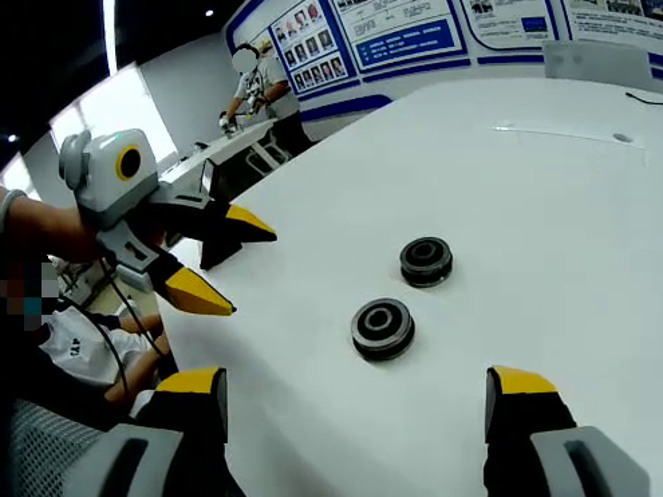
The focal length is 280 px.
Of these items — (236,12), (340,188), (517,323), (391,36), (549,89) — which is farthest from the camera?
(236,12)

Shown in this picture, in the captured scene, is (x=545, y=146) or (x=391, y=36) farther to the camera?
(x=391, y=36)

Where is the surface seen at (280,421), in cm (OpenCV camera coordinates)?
(-3.7, 11.9, 16.8)

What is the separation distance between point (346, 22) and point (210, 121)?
2.56 meters

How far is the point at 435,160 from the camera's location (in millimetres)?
386

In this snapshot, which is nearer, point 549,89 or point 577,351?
point 577,351

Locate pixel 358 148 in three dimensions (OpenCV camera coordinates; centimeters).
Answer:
(5.4, -20.9, 56.1)

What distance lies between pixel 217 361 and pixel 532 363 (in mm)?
254

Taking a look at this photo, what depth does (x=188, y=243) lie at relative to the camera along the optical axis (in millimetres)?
518

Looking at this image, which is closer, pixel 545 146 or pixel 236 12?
pixel 545 146

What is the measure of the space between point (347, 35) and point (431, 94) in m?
2.07

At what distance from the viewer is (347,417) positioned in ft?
0.51

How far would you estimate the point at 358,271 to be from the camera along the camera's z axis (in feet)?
0.86

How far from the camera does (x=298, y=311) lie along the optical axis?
0.25m

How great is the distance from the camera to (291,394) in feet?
0.60

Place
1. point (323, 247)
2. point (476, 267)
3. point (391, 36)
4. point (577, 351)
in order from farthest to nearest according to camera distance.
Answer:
point (391, 36) → point (323, 247) → point (476, 267) → point (577, 351)

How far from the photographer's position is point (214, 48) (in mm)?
3336

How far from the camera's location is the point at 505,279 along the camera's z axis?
185 millimetres

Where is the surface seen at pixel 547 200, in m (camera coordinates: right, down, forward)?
(0.220, -0.048, 0.226)

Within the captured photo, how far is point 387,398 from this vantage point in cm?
15.6

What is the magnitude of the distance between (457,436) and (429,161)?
1.209ft

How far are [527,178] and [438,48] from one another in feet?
7.21

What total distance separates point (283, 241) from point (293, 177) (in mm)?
241
